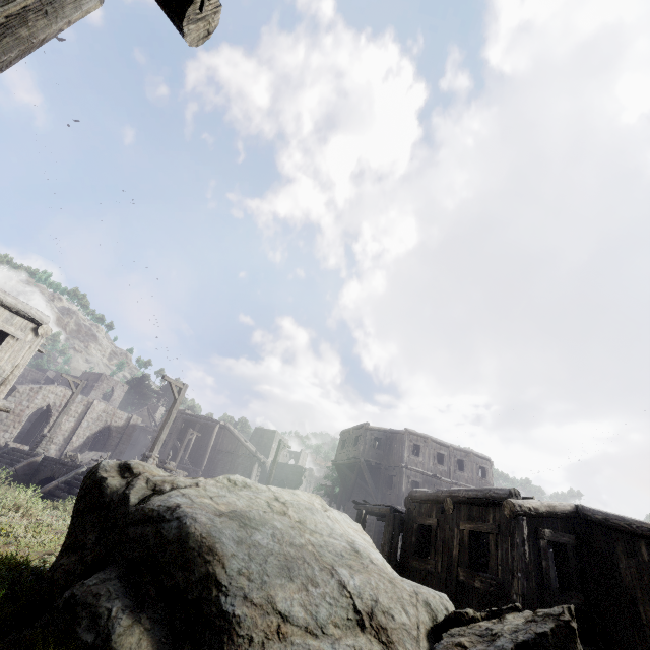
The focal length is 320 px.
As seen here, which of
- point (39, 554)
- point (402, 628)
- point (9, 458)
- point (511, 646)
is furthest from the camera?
point (9, 458)

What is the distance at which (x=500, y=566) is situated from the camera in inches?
313

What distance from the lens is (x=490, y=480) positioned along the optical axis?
89.8 ft

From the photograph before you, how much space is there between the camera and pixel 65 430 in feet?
111

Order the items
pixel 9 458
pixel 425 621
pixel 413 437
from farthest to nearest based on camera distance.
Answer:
pixel 413 437, pixel 9 458, pixel 425 621

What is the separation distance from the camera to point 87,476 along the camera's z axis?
205 inches

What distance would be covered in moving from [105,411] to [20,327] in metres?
32.2

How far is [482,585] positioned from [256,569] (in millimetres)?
6988

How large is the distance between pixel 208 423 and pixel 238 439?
4.10 meters

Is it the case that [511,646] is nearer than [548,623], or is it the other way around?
[511,646]

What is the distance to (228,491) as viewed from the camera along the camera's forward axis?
19.2 ft

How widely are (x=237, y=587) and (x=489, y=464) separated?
1179 inches

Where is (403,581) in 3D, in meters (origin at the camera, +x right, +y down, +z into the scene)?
(1.40, 4.57, 5.79)

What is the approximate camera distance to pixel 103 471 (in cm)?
509

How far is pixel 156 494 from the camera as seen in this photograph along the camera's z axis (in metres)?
4.76

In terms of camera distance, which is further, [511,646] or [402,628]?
[402,628]

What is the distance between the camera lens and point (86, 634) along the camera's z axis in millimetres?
3260

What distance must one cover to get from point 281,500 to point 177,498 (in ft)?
7.95

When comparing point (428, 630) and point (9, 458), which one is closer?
point (428, 630)

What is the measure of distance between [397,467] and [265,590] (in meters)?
23.1

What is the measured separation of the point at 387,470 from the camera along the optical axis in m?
25.9

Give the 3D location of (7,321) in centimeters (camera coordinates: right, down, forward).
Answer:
(-1015, -11, 1039)

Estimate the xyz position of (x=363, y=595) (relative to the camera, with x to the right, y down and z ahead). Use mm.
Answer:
(564, 4008, 4812)
